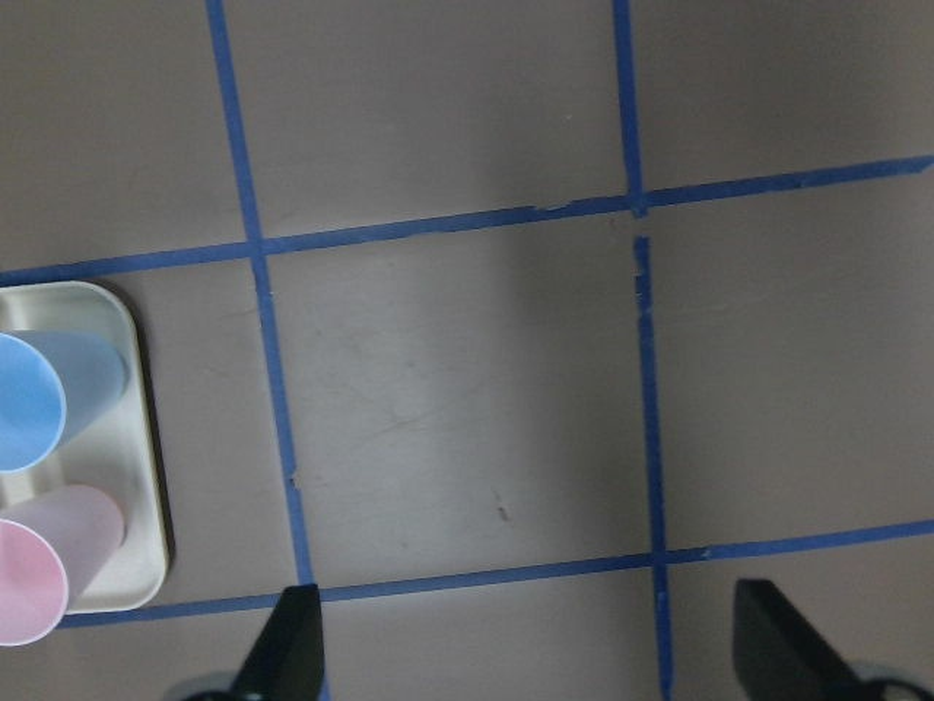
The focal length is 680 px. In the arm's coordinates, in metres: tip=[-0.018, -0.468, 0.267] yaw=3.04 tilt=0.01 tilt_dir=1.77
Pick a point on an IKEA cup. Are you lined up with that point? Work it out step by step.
IKEA cup: pixel (63, 378)
Spot straight below the gripper: (491, 385)
Error right in the image ≈ -0.230 m
Error up in the image ≈ 0.023 m
Image right, in the arm's axes = (cos(yaw), sin(yaw)) = (cos(3.04), sin(3.04)) = (-0.995, 0.101)
Image up, in the arm's axes = (-sin(yaw), cos(yaw)) = (-0.101, -0.995)
Move = error right · image right + error up · image up = -0.230 · (-0.995, 0.101) + 0.023 · (-0.101, -0.995) = (0.227, -0.046) m
New position = tip + move = (-0.018, -0.468) + (0.227, -0.046) = (0.209, -0.514) m
Distance to move = √(0.227² + (-0.046)²) = 0.232 m
Lined up (within 0.02 m)? 0.232 ≥ 0.02, so no
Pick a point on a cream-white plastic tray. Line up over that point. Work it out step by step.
Cream-white plastic tray: pixel (111, 456)
Spot straight below the gripper: (491, 385)
Error right in the image ≈ -0.253 m
Error up in the image ≈ -0.042 m
Image right, in the arm's axes = (cos(yaw), sin(yaw)) = (cos(3.04), sin(3.04)) = (-0.995, 0.101)
Image up, in the arm's axes = (-sin(yaw), cos(yaw)) = (-0.101, -0.995)
Move = error right · image right + error up · image up = -0.253 · (-0.995, 0.101) + (-0.042) · (-0.101, -0.995) = (0.256, 0.016) m
New position = tip + move = (-0.018, -0.468) + (0.256, 0.016) = (0.238, -0.452) m
Distance to move = √(0.256² + 0.016²) = 0.256 m
Lined up before moving (within 0.02 m)? 0.256 ≥ 0.02, so no
